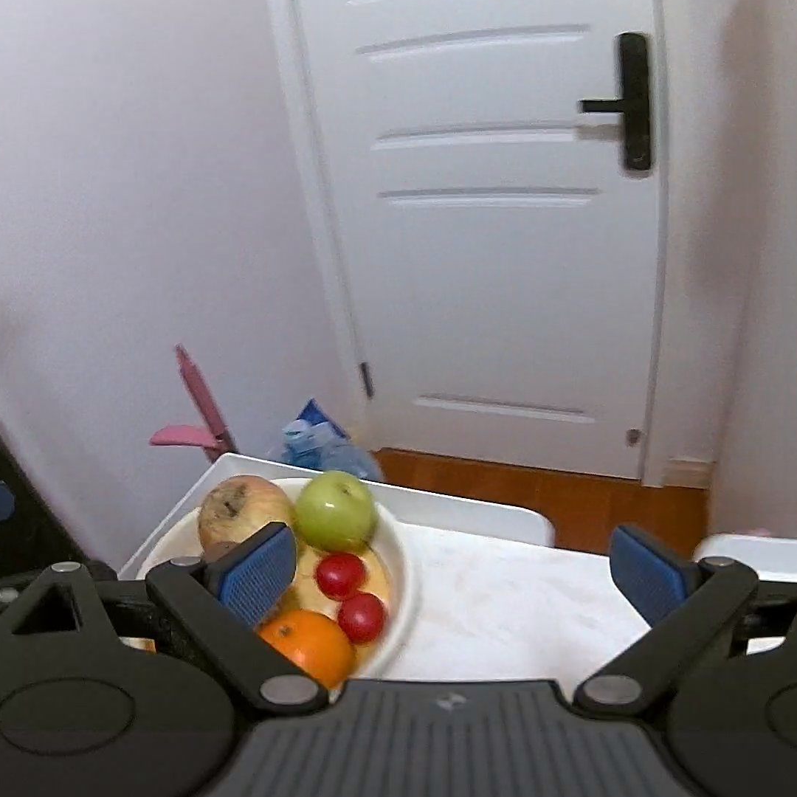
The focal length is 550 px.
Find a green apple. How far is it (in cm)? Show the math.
Pixel: (336, 507)
Edge pixels: (294, 510), (375, 512)
Apparent size = √((375 − 294)² + (512 − 510)²) = 81 px
Real size ≈ 5.4 cm
Depth = focal length × real size / apparent size = 550 × 5.4 / 81 = 36.7 cm
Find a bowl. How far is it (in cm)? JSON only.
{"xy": [181, 540], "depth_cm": 36.7}
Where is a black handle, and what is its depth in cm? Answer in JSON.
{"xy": [632, 44], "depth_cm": 82.2}
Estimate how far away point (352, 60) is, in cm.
101.7
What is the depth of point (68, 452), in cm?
71.1
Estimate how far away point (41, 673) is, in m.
0.048
